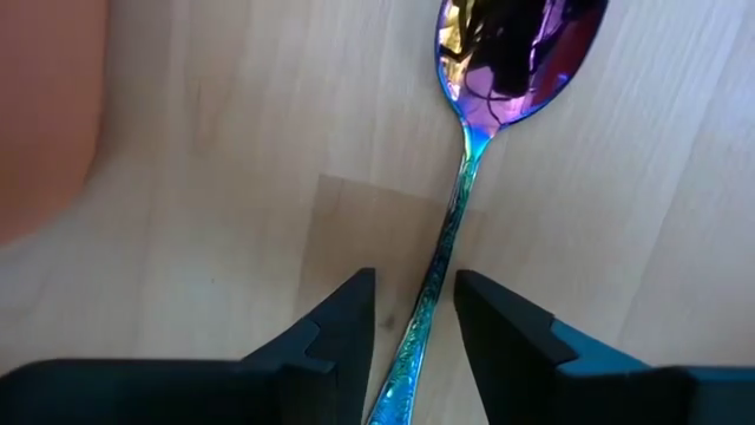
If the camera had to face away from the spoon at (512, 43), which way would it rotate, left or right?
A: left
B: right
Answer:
A
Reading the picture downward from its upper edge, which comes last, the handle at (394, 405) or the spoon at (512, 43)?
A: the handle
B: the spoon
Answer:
A
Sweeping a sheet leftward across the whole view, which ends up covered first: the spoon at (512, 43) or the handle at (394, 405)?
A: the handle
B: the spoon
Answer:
B
